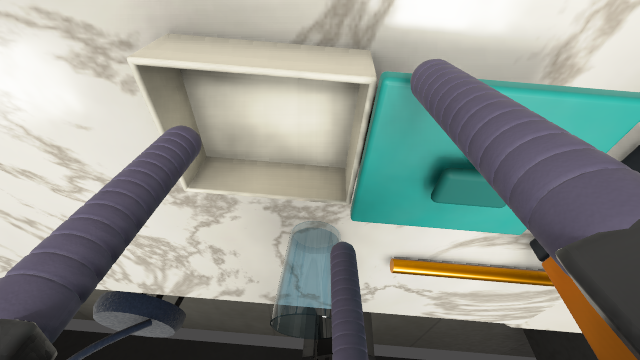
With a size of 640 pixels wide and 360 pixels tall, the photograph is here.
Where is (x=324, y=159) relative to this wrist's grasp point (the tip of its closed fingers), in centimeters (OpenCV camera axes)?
(0.5, -1.0, 8.1)

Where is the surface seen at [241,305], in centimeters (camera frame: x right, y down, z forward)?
(-90.1, 144.0, 298.0)

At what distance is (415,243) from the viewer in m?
0.310

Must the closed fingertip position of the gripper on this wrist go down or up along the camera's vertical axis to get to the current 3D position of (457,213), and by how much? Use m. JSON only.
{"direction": "down", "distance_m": 0.031}

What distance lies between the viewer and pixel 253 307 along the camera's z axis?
300.2 centimetres

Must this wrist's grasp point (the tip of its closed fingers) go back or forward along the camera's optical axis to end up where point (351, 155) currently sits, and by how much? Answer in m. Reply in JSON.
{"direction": "forward", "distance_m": 0.048}

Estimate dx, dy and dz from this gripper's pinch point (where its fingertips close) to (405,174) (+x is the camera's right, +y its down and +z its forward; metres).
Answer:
(0.054, 0.004, 0.019)

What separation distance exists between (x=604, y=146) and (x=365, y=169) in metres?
0.125

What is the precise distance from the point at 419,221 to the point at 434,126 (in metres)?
0.081

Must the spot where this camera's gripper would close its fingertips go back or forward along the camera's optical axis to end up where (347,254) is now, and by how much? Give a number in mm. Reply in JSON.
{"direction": "forward", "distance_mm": 21}

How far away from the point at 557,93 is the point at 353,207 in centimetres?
12.4

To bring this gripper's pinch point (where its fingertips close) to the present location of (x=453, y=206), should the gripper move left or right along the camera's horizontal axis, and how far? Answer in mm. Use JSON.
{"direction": "right", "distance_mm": 93}

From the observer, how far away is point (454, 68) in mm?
89

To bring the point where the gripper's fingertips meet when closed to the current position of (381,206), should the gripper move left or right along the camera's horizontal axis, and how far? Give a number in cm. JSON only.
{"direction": "right", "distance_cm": 4.5}

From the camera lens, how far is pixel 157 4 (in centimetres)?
15.4

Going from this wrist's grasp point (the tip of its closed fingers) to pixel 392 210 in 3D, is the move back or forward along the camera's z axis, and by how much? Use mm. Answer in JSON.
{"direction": "forward", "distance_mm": 43}

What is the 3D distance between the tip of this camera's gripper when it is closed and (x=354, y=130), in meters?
0.056

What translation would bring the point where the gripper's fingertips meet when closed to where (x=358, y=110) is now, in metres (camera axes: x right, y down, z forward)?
(0.027, -0.038, 0.029)

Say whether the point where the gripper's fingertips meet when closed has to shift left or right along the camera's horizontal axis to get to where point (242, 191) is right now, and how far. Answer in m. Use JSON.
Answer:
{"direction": "left", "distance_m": 0.058}

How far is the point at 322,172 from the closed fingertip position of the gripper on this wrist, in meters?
0.081
